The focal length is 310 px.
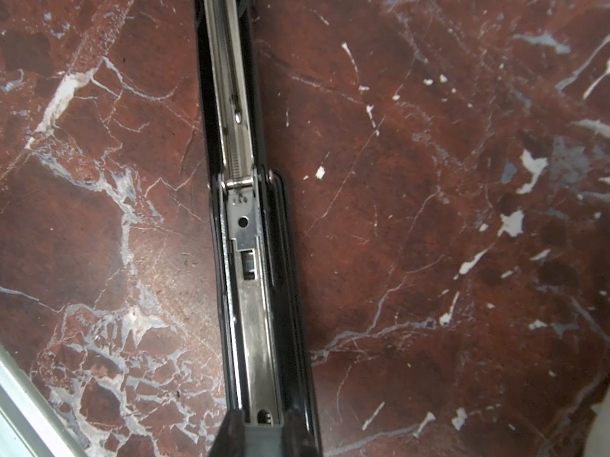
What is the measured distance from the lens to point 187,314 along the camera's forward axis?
143 millimetres

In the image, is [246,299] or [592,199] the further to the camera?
[592,199]

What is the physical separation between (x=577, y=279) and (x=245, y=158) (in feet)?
0.47

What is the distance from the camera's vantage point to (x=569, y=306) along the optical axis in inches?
5.66

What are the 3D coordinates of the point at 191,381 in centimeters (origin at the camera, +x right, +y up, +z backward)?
(-5.6, -7.0, -14.0)

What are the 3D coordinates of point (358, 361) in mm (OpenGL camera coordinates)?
(23, -57, -142)

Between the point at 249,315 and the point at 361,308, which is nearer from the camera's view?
the point at 249,315

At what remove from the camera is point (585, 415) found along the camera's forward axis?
14.1cm

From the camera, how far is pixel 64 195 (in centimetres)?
14.7

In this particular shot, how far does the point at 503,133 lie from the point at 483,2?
0.05 m

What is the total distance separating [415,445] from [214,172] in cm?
14.1

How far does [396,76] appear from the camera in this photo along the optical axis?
0.15m

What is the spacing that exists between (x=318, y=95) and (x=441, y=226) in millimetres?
78

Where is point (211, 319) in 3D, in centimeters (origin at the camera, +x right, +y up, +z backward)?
(-4.6, -4.2, -14.3)

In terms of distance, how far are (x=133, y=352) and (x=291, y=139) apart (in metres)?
0.13

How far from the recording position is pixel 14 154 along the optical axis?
0.15m

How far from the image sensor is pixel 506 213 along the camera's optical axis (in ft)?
0.48

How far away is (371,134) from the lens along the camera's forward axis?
0.487 ft

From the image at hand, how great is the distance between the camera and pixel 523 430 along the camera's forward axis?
0.460 feet

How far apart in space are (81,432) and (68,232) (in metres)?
0.10

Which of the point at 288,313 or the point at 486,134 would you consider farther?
the point at 486,134
